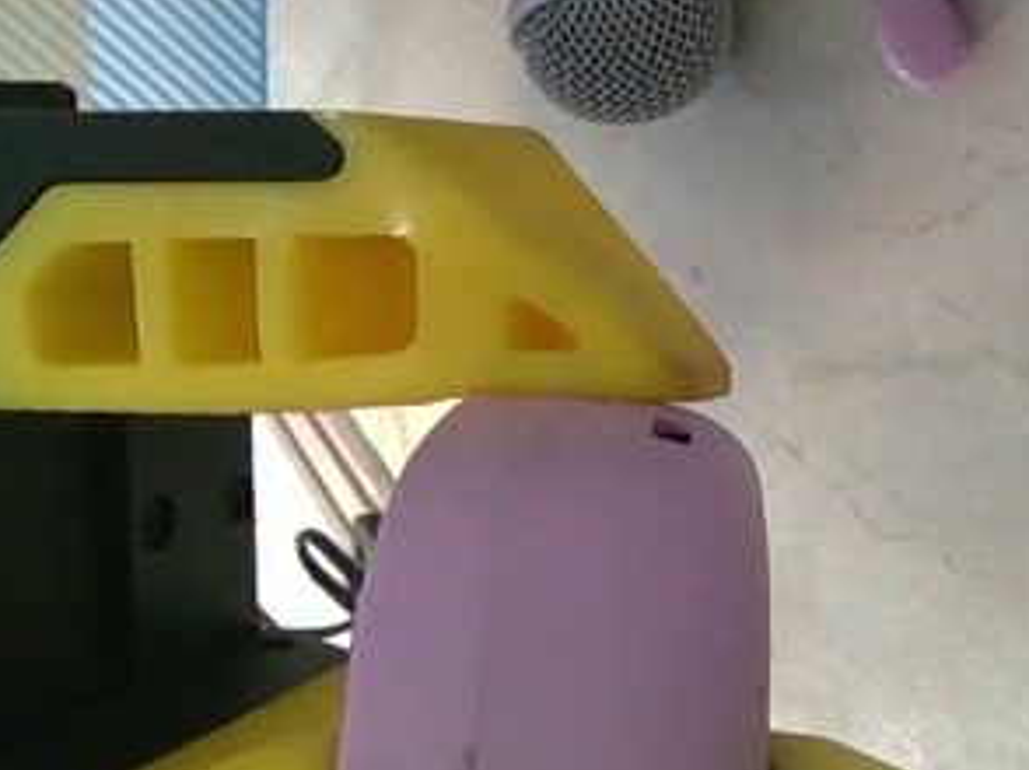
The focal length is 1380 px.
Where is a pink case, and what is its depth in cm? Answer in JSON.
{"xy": [558, 705], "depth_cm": 7.8}
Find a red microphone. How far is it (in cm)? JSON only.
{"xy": [621, 15], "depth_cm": 28.7}
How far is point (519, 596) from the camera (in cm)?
8.1
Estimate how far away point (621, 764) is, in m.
0.077
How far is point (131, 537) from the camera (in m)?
0.162
